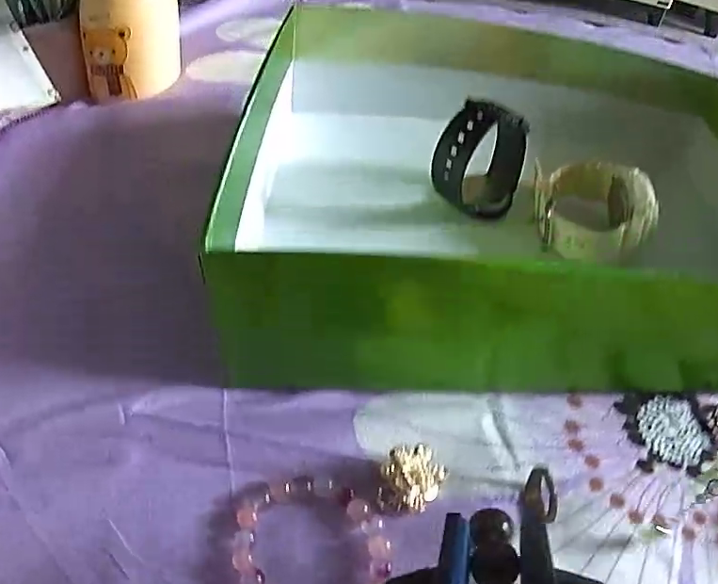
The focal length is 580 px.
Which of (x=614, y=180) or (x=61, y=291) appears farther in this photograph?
(x=614, y=180)

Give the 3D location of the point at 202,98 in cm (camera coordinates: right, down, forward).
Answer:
(-11.0, -13.1, 36.9)

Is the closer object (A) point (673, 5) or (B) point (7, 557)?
(B) point (7, 557)

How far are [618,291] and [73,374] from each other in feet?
0.701

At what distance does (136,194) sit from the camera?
29.9 cm

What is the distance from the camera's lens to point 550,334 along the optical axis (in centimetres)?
19.4

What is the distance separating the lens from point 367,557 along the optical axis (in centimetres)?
17.8

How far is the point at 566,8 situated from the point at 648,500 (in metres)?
2.059

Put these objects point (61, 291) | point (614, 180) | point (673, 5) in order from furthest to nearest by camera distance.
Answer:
point (673, 5)
point (614, 180)
point (61, 291)

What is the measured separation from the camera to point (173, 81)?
386mm

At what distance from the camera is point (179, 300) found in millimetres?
250

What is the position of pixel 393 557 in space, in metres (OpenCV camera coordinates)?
(0.009, 0.088, 0.178)

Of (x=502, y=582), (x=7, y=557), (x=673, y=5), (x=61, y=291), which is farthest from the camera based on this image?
(x=673, y=5)

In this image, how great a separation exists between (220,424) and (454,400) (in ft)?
0.300

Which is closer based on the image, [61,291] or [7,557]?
[7,557]

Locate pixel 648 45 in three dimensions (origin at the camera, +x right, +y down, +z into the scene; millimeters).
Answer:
(291, -278, 528)

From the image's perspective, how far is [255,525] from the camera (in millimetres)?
185

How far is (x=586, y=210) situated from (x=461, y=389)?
0.487 feet

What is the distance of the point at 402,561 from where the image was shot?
0.178 meters

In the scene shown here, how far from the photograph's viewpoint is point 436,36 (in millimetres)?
313

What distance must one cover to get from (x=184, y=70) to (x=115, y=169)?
0.410ft

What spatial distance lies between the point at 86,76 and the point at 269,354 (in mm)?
295

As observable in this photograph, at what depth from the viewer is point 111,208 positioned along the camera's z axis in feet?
0.955
